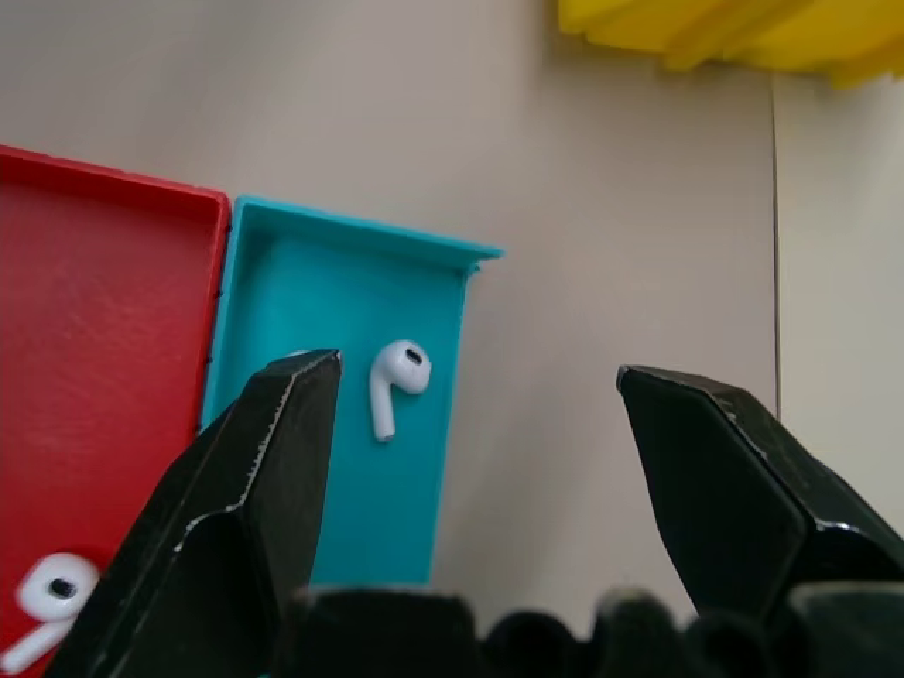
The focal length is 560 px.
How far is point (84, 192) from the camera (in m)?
0.141
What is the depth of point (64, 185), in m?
0.139
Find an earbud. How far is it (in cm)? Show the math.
Location: (403, 363)
Opposite edges: (373, 413), (418, 346)
Span in the image = √((418 − 373)² + (413 − 346)²) = 81 px
True span ≈ 2.4 cm
Depth = focal length × true span ÷ span in the image = 560 × 2.4 ÷ 81 = 16.6 cm
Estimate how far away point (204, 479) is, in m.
0.063
